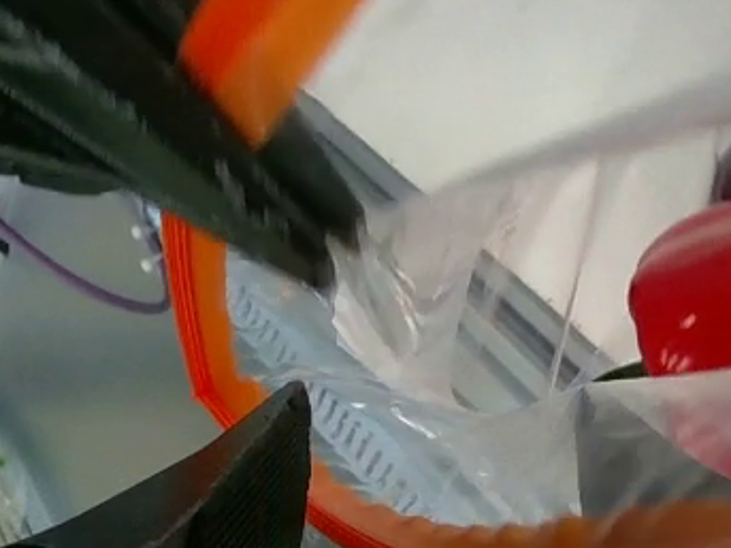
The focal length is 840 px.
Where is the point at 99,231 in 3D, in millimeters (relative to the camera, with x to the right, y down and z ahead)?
(-213, -33, 697)

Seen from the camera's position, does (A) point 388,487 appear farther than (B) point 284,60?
Yes

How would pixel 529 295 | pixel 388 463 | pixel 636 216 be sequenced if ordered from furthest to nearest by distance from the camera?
pixel 388 463 → pixel 529 295 → pixel 636 216

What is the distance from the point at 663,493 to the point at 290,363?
1.422ft

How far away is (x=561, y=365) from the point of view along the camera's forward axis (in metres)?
0.38

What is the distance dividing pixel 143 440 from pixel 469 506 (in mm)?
335

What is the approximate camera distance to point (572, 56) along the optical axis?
36.9 centimetres

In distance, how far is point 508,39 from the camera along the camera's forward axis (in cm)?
39.5

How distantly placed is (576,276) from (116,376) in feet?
1.45

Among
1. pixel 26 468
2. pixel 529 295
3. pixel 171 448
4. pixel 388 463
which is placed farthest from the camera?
pixel 26 468

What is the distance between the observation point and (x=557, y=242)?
37.6 cm

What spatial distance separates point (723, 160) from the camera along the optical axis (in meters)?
0.30

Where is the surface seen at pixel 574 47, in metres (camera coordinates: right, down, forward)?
(0.092, -0.099, 0.368)

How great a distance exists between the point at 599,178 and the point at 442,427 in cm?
14.6

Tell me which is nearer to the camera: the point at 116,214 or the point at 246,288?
the point at 246,288

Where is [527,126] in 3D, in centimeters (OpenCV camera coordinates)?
(7.5, -6.7, 38.7)

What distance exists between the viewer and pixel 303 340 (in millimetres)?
510

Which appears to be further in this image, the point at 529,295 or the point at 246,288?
the point at 246,288

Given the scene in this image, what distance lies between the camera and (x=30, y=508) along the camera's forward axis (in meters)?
0.82

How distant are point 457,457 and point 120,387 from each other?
1.196 ft

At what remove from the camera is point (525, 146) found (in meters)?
0.39

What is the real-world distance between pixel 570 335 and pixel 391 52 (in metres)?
0.18

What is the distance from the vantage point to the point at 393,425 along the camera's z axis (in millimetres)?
450
